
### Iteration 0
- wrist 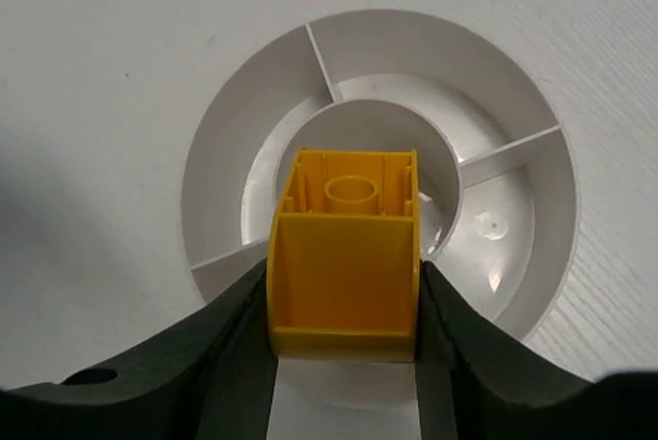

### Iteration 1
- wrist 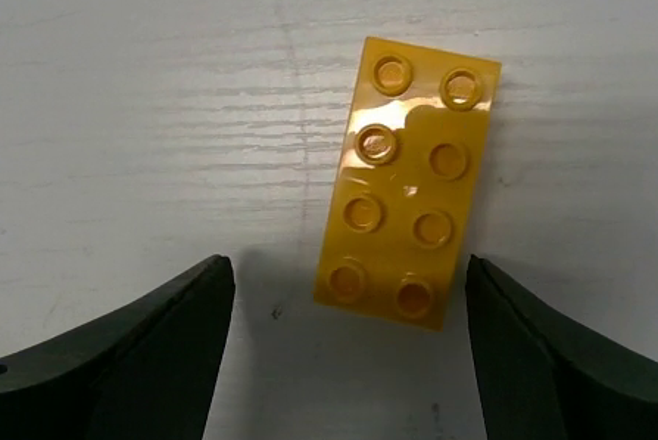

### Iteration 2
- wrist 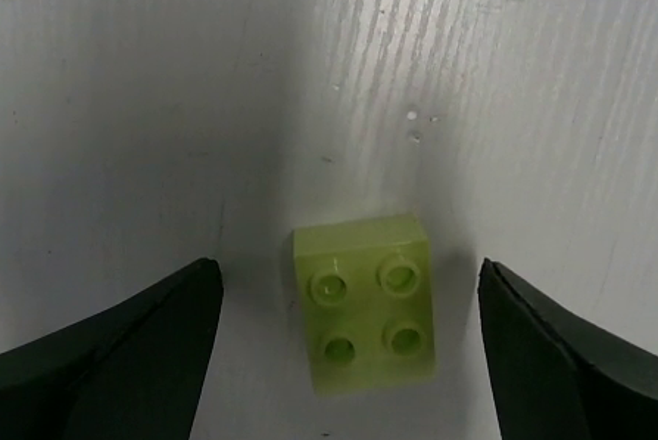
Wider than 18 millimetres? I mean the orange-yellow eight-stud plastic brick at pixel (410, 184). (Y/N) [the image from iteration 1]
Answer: Y
